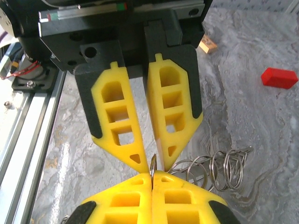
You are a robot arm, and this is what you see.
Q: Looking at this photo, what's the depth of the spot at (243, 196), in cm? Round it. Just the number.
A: 27
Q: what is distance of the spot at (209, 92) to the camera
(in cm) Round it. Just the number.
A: 38
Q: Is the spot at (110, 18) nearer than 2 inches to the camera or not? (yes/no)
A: No.
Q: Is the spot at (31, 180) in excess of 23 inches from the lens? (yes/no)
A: No.
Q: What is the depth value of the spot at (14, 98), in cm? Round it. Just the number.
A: 32
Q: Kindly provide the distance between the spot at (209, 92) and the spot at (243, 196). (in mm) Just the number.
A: 200
